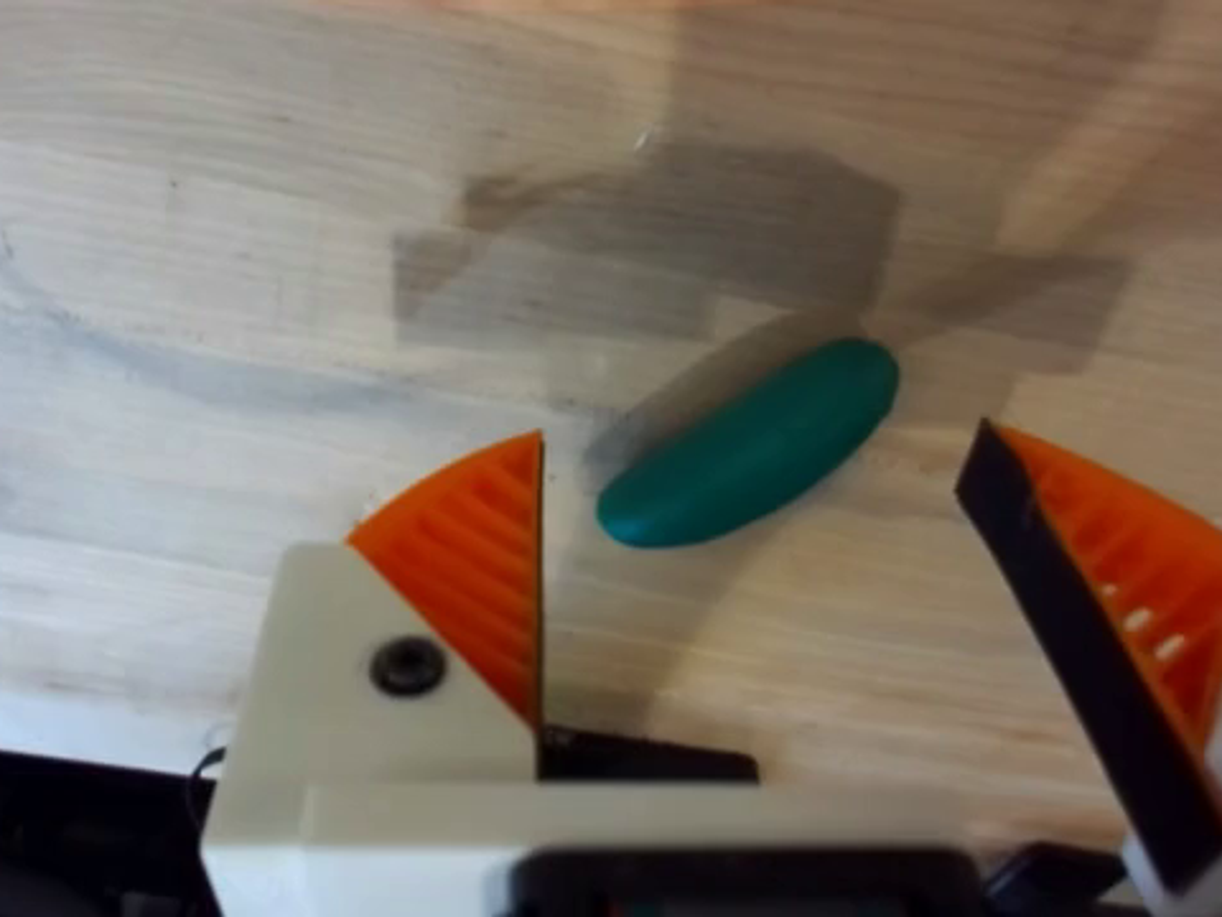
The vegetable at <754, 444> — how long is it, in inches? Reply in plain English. The longest side of the vegetable at <754, 444> is approximately 3.4 inches.
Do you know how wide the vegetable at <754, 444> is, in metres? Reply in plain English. The real-world width of the vegetable at <754, 444> is close to 0.032 metres.
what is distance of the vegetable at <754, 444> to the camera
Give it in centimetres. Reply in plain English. In this image, the depth of the vegetable at <754, 444> is roughly 24.4 centimetres.
